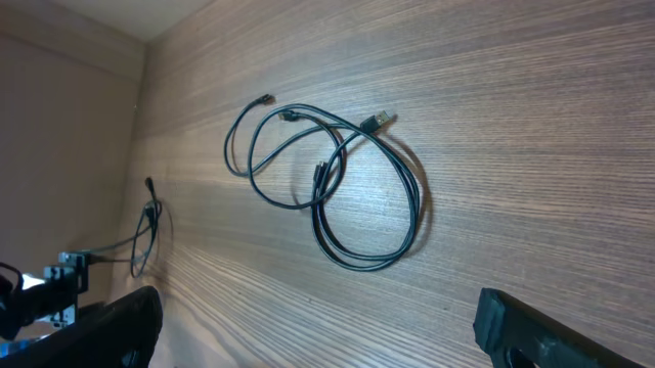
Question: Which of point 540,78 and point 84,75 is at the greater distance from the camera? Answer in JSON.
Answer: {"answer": "point 84,75"}

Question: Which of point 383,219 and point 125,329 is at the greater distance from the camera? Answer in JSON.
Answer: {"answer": "point 383,219"}

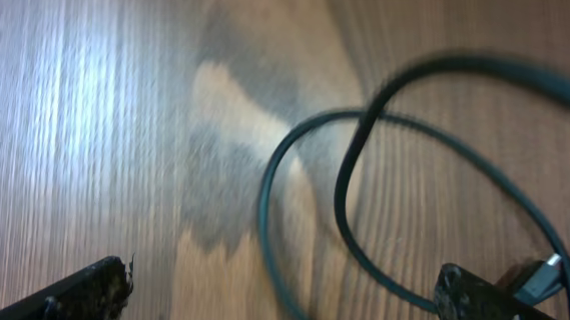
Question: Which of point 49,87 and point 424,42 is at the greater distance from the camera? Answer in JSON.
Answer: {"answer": "point 424,42"}

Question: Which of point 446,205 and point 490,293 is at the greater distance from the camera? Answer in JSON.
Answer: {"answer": "point 446,205"}

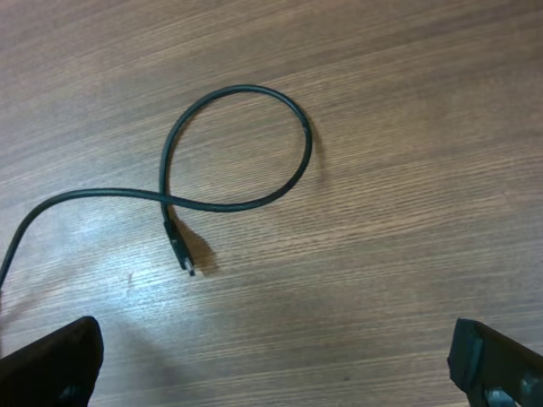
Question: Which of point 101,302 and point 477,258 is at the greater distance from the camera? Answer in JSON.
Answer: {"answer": "point 101,302"}

